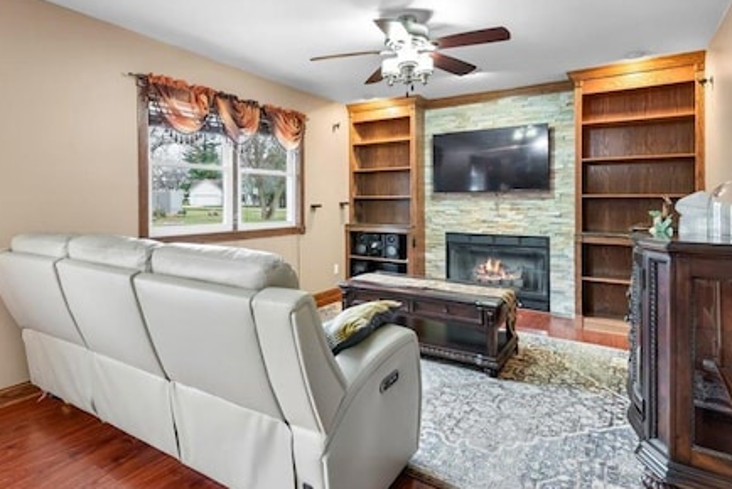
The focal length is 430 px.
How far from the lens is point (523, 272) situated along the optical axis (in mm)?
5345

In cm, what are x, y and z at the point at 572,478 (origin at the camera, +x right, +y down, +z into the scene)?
(90, 103, 221)

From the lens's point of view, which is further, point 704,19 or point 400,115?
point 400,115

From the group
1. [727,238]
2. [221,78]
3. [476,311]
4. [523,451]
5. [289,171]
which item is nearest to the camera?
[727,238]

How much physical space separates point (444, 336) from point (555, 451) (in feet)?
4.35

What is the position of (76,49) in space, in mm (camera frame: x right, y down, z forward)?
(-2085, -1399, 2748)

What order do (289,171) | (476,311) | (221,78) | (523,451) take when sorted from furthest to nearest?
(289,171), (221,78), (476,311), (523,451)

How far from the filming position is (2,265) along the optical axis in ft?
7.16

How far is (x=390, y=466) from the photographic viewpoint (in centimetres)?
199

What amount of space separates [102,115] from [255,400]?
102 inches

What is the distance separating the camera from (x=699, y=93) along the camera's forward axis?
425 cm

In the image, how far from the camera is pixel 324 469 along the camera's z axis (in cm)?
157

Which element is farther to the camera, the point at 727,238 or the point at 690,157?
the point at 690,157

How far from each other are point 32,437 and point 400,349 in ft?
6.73

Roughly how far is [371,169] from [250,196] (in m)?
2.05

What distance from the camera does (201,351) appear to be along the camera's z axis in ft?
5.25

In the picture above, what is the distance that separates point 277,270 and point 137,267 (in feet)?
2.37

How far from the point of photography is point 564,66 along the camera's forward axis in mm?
4409

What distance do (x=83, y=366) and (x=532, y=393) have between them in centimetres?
273

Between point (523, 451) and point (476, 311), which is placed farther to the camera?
point (476, 311)

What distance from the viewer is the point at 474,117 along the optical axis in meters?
5.45

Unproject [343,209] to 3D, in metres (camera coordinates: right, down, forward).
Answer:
(-0.36, -0.50, 5.91)

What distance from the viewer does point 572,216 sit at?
504cm
